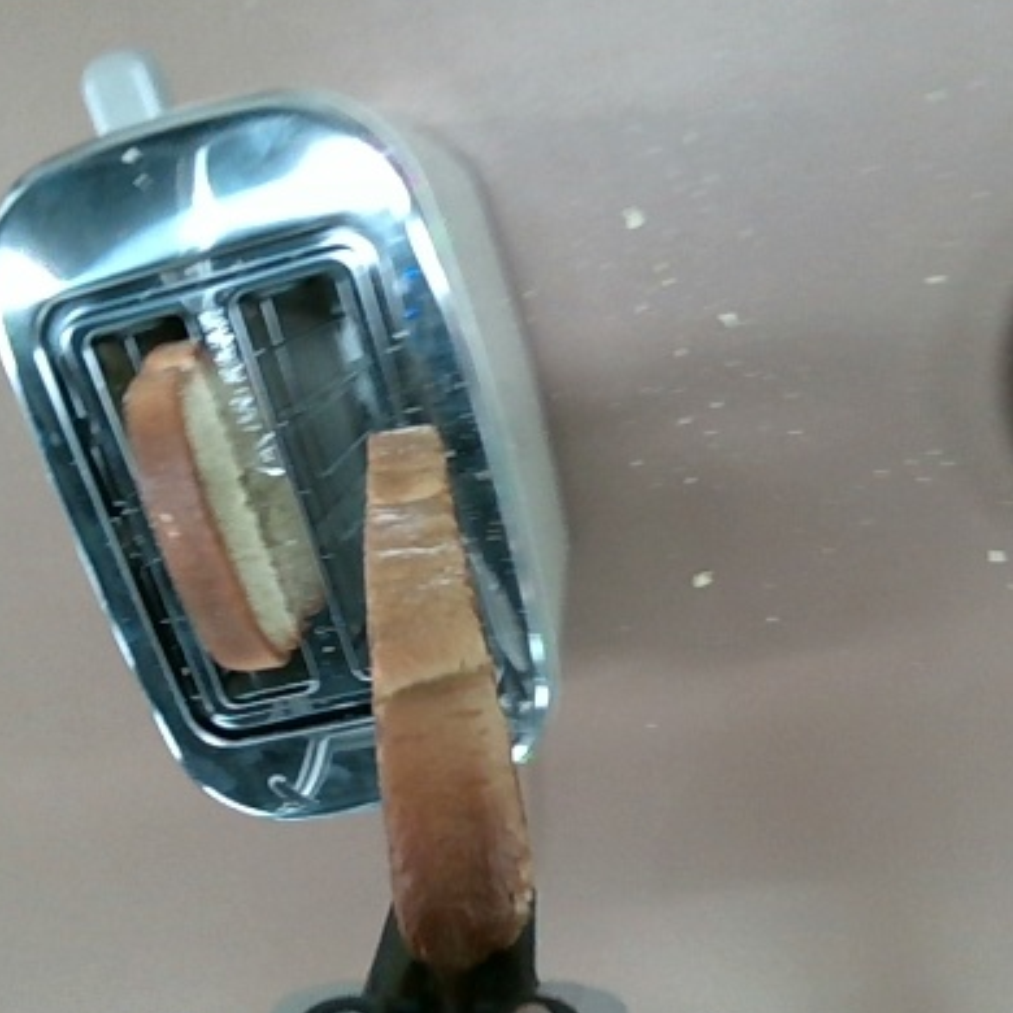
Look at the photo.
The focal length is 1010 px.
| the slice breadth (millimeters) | 18 |
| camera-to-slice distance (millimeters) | 145 |
